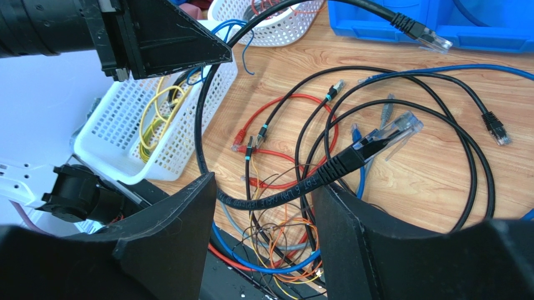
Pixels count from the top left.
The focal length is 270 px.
Q1. Lateral shift needed to align the end effector with the white basket at <278, 30>?
A. 0.029 metres left
B. 0.029 metres right
A1. B.

Q2. How deep is the white basket at <278, 30> relative to the fingertips, in the gripper's pointing direction?
A. 0.230 metres
B. 0.416 metres
A2. B.

